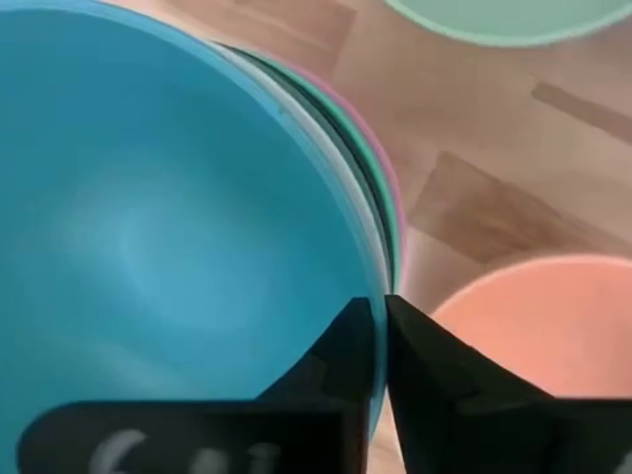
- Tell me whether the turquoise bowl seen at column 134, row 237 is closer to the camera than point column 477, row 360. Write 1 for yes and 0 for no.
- 0
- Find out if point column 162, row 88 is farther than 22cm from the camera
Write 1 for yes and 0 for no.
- 0
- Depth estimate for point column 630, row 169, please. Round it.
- 21cm.
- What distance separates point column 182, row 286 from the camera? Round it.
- 16cm.
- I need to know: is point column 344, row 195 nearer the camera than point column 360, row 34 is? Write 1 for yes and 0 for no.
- 1
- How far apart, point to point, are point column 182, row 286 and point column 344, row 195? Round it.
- 9cm.
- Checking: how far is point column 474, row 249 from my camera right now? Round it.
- 24cm.
